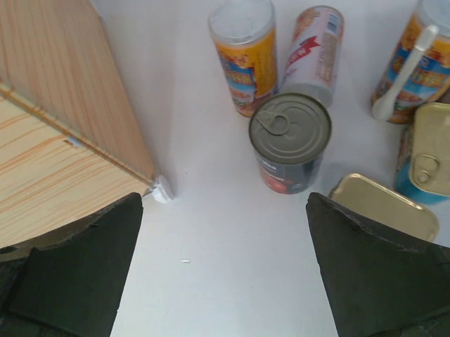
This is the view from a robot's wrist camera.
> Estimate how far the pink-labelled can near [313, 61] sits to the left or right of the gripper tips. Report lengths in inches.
right by 4.1 inches
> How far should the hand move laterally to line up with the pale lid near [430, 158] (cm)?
right by 20.5 centimeters
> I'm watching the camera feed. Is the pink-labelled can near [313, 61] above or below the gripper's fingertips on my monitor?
above
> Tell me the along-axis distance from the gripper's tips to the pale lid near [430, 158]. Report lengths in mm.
96 millimeters
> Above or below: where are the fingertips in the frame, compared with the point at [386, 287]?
above
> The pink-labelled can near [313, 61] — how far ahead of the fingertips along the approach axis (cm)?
21.5 centimeters
